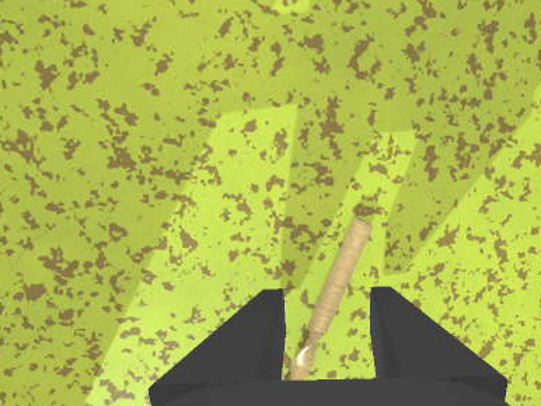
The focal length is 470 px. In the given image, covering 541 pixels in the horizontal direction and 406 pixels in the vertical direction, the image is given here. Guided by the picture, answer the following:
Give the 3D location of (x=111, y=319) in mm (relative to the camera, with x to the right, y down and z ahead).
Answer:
(-47, 35, 147)

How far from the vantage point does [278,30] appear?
0.14m

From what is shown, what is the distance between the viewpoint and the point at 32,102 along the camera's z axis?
14.0 cm

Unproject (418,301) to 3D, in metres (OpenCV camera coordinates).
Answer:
(0.047, 0.031, 0.144)

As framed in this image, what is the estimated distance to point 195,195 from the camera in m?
0.14

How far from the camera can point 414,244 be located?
142 millimetres

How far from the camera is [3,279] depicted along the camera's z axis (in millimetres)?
146

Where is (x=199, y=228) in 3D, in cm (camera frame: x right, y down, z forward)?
(-2.0, 0.8, 14.3)

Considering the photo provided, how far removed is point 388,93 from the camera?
0.451 feet

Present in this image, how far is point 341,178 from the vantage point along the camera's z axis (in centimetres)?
14.0

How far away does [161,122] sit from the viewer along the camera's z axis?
140 mm

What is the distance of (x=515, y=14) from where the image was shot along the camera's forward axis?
5.28 inches
